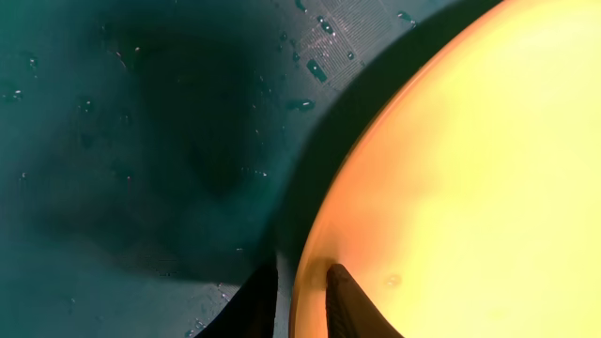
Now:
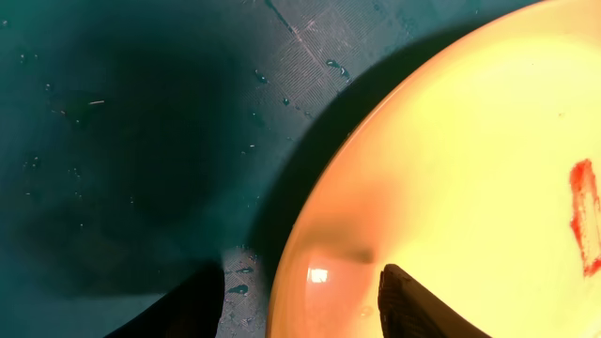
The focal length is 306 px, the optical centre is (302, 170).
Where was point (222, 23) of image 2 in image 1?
out of view
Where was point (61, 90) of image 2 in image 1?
[118, 29]
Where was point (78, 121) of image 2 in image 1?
[133, 64]
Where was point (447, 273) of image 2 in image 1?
[502, 257]
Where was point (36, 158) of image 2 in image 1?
[89, 101]
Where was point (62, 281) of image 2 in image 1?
[108, 234]
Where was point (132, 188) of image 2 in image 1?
[184, 140]
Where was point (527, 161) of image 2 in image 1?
out of view
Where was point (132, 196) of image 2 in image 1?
[183, 149]
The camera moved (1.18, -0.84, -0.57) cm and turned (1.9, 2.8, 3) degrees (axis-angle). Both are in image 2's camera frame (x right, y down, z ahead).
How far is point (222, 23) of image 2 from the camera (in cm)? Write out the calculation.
Match in image 1: out of view, so can't triangulate
Estimated depth ≈ 7.8 cm
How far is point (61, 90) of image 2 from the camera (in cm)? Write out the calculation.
Match in image 1: (118, 29)
Lens distortion: small
Corrected for the turn = (118, 29) rotated by (-1.9, -2.8, -3) degrees = (93, 47)
Parallax in y = 47 - 90 = -43 px
Pixels from centre = 47 - 170 = -123 px
Depth = (focal length · move down - pixels from centre · move ahead) / parallax = (306 · (-0.84) - (-123) · (-0.57)) / (-43) = (-257.04 - 70.11) / (-43) = -327.15 / (-43) = 7.6 cm
